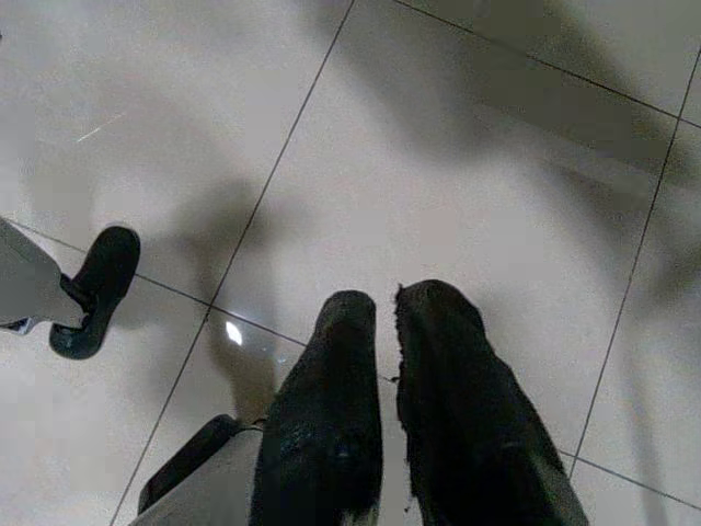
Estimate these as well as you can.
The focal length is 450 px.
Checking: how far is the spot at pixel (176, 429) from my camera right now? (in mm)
It's about 609 mm away.
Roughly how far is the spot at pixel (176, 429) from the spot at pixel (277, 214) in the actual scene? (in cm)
About 33.2 cm.
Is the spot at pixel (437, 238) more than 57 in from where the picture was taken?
No
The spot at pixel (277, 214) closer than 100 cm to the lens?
Yes
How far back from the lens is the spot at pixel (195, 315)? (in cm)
62.9 cm, roughly.
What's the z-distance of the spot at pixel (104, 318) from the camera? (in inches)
Estimated at 23.2 in.
